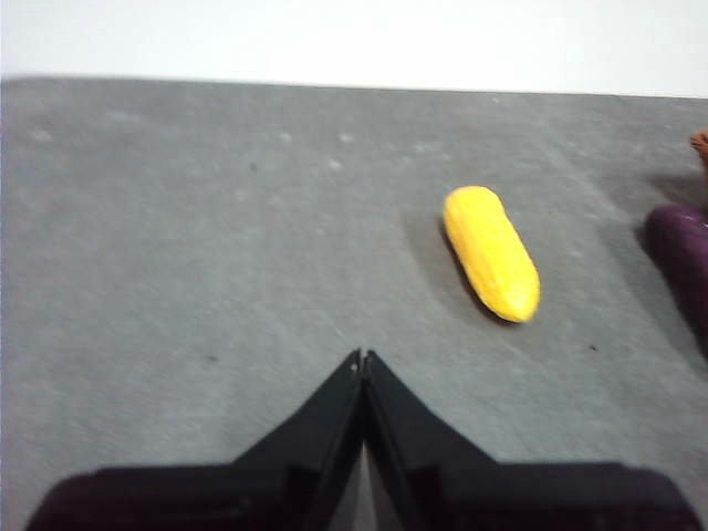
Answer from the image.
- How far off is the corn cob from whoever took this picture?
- approx. 31.5 centimetres
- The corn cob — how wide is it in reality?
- approx. 4.3 centimetres
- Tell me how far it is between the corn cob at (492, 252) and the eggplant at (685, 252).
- approx. 14.1 centimetres
